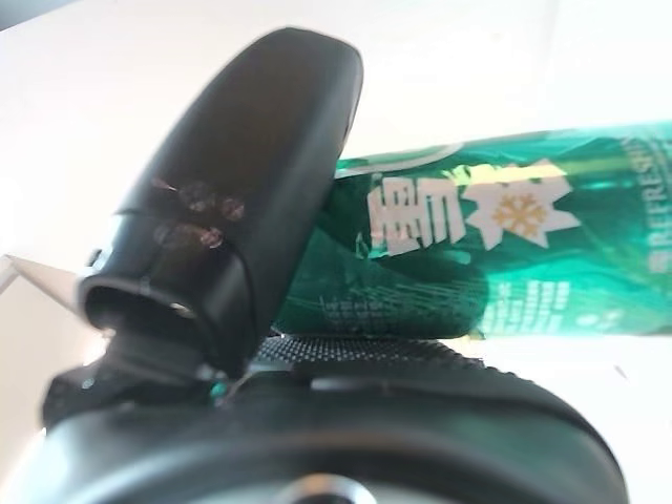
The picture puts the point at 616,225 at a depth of 7 cm.
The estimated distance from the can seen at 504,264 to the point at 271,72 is 7 cm.
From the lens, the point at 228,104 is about 7 cm away.
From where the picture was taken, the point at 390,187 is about 8 cm away.
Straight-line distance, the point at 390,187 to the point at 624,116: 16 cm.
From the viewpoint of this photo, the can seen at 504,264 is 7 cm away.
